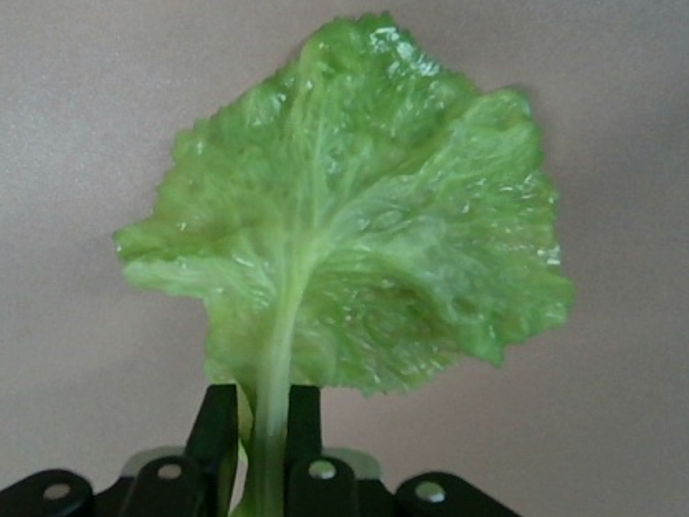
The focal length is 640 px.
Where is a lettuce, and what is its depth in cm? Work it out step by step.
Location: (356, 215)
Edges: (180, 133), (416, 385)
Size in the image = √((416 − 180)² + (385 − 133)²) = 345 px
True size ≈ 9.3 cm
Depth = focal length × true size ÷ size in the image = 640 × 9.3 ÷ 345 = 17.3 cm
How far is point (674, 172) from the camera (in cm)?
20.6
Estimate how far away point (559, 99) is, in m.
0.20
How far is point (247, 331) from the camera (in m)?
0.16
